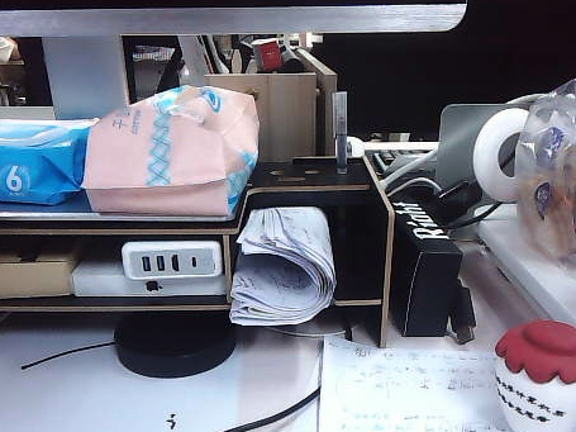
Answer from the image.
Taking its longest dimension, the monitor stand measures about 94 mm.
In camera coordinates, the monitor stand has a depth of 452 mm.
Between the shelf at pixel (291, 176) and the monitor stand at pixel (174, 346), the distance is 205 mm.
The distance between the camera and the shelf comes out to 555 mm.
